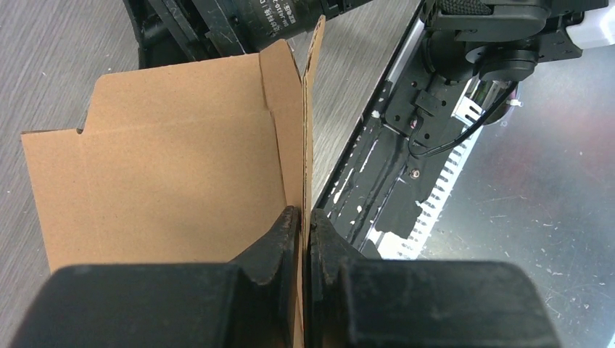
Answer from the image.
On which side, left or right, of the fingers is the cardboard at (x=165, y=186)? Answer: Left.
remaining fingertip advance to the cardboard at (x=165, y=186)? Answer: 0.9 inches.
